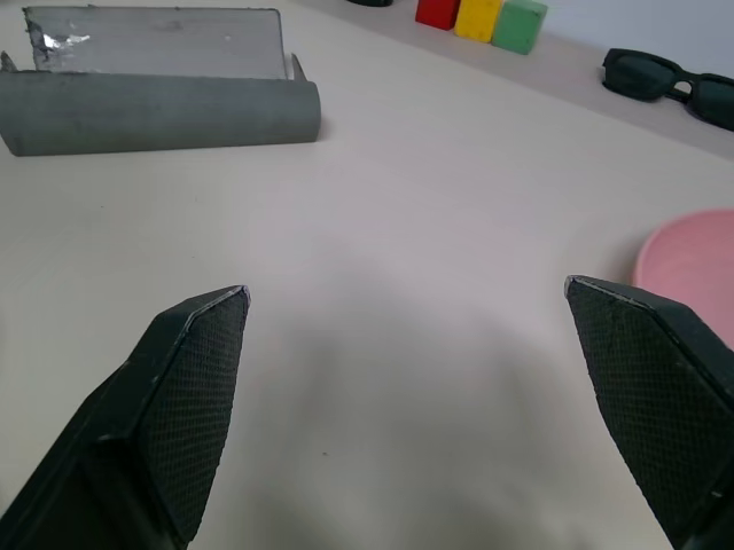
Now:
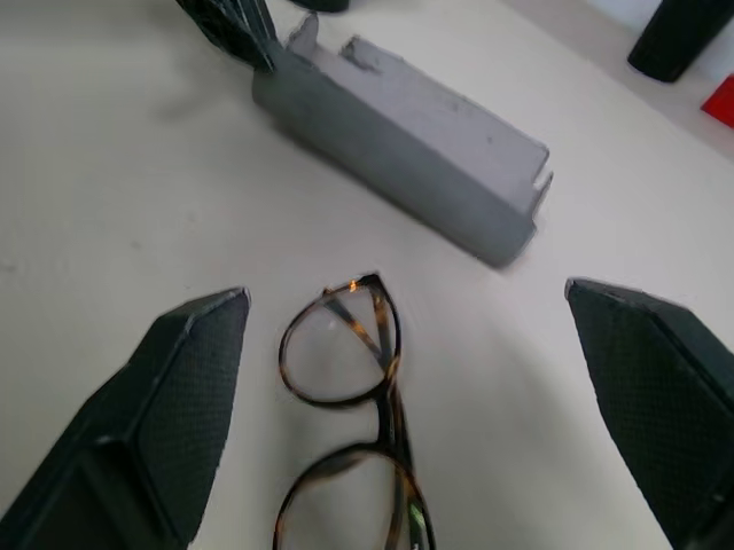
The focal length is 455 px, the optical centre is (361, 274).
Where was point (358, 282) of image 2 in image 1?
out of view
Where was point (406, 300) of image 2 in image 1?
[23, 305]
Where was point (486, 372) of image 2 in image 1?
[117, 350]
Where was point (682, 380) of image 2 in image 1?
on the gripper
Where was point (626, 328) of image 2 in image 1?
on the gripper
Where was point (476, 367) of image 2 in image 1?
[105, 348]
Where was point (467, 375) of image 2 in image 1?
[90, 362]
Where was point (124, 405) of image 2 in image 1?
on the gripper
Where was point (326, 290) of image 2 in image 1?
out of view
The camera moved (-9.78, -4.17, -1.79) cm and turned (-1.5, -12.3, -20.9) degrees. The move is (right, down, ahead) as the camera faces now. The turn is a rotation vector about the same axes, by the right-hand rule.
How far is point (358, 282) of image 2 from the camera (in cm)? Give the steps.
In image 1: out of view, so can't triangulate
Depth ≈ 19.6 cm
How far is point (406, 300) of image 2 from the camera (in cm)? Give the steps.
In image 1: (23, 305)
Lens distortion: small
With the camera's turn undone = (23, 305) rotated by (1.5, 12.3, 20.9) degrees = (165, 198)
Shift in x = 165 - 406 = -241 px
Pixels from centre = 165 - 361 = -196 px
Depth = (focal length * move right - pixels from centre * move ahead) / shift = (455 * (-9.78) - (-196) * (-1.79)) / (-241) = (-4449.9 - 350.84) / (-241) = -4800.74 / (-241) = 19.9 cm
